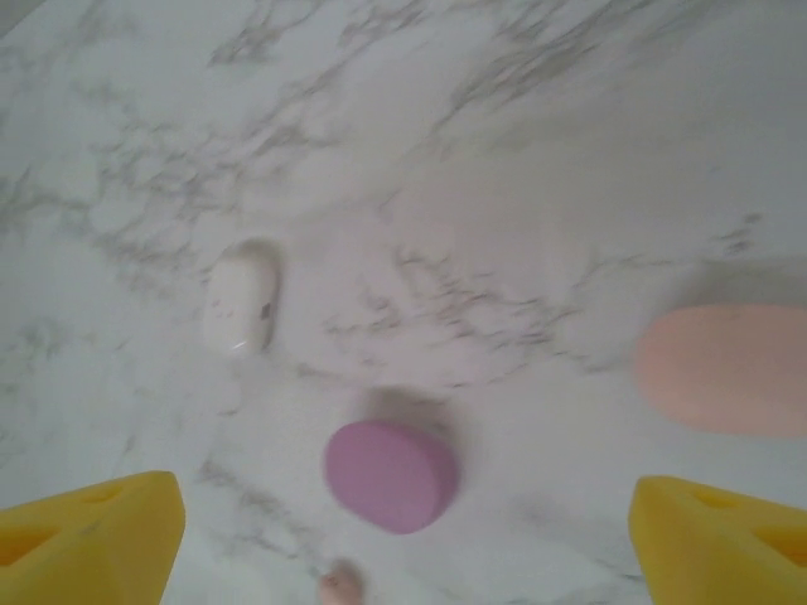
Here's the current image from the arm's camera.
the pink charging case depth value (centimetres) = 21
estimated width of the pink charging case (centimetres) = 6
